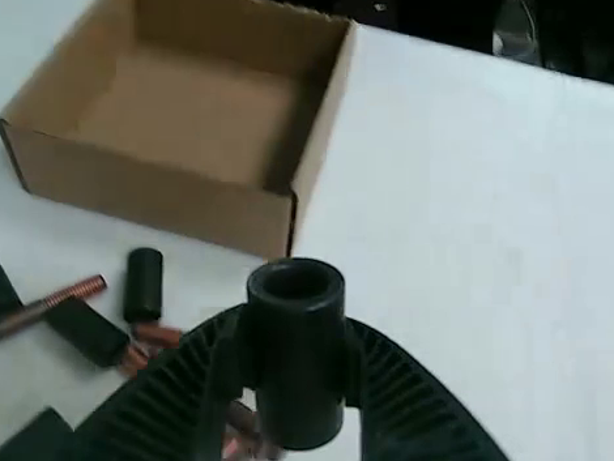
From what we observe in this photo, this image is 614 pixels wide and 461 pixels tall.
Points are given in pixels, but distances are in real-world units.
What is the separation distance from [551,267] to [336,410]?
0.770 ft

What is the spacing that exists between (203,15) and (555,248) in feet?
0.858

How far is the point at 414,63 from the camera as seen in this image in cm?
42.8

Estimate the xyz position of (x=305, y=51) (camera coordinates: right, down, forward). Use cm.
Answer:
(-0.1, -11.6, 38.4)

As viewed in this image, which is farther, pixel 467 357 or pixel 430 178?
pixel 430 178

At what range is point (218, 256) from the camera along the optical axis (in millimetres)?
310

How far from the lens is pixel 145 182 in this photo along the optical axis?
0.291 meters

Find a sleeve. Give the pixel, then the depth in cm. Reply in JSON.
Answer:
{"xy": [298, 381], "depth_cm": 12.3}

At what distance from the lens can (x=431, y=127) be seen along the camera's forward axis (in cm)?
38.9

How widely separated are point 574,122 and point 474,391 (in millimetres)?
224

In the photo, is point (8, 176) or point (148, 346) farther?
point (8, 176)

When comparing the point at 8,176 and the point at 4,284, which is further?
the point at 8,176

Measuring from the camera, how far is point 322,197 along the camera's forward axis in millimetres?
342

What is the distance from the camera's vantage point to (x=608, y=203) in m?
0.360

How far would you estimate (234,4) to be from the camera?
14.70 inches

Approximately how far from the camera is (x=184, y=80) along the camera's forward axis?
0.390 meters

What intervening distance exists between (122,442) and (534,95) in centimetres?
39.9

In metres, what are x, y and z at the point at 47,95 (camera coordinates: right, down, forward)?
(-0.138, -0.072, 0.319)
